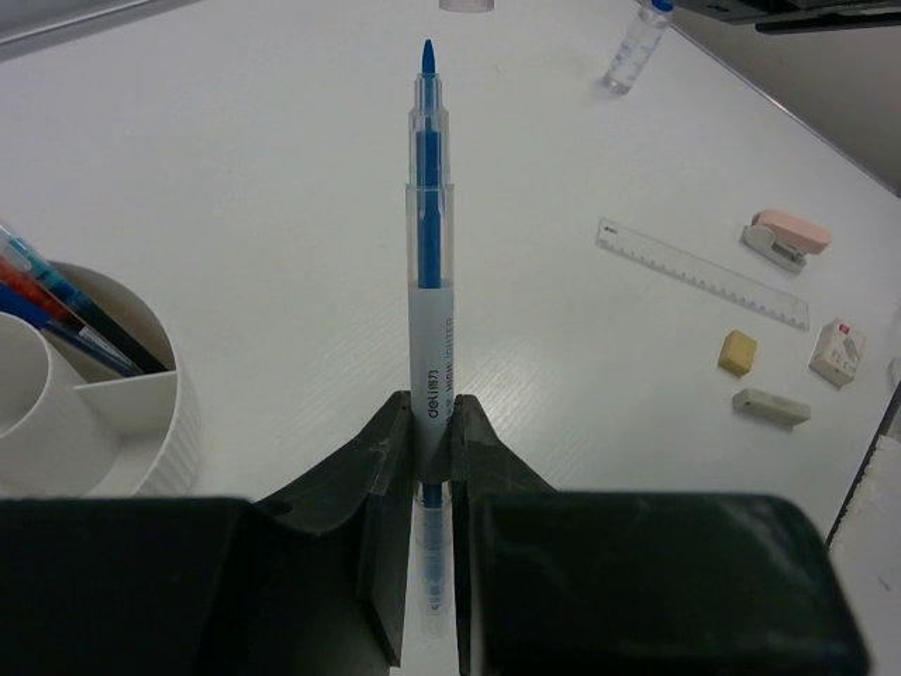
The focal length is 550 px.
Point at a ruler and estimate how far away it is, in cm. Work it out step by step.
Location: (655, 254)
Opposite edges: (598, 231), (809, 318)
Apparent size = sqrt((809 - 598)^2 + (318 - 231)^2) = 228 px
Physical size: about 20.9 cm
Depth = focal length * physical size / apparent size = 550 * 20.9 / 228 = 50.4 cm
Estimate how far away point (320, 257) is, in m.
0.408
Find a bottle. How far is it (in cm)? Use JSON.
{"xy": [645, 31], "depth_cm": 52.9}
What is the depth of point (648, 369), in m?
0.428
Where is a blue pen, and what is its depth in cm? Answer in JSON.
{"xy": [430, 190], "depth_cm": 11.3}
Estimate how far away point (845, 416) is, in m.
0.451
